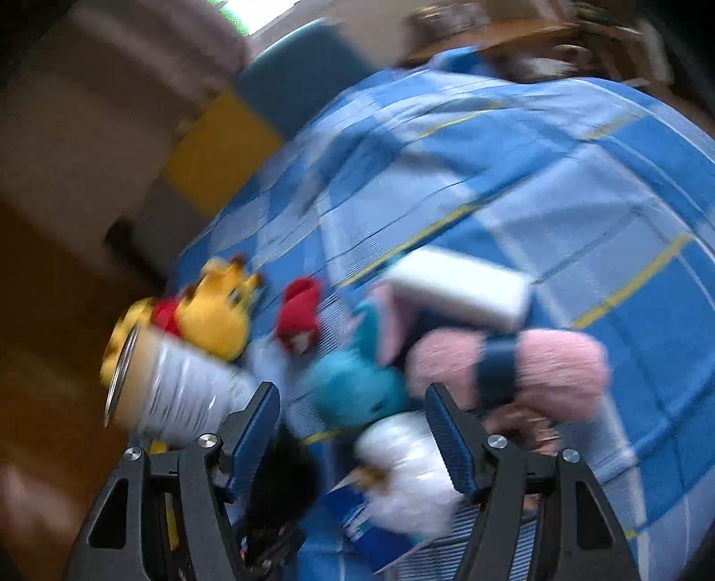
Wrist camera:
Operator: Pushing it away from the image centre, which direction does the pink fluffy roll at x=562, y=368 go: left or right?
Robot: right
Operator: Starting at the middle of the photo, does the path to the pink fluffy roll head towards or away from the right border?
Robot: towards
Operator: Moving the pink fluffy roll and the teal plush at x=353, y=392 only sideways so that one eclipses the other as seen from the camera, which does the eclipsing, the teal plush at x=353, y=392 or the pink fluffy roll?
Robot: the pink fluffy roll
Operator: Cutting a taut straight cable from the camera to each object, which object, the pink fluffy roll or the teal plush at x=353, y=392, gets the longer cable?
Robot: the teal plush
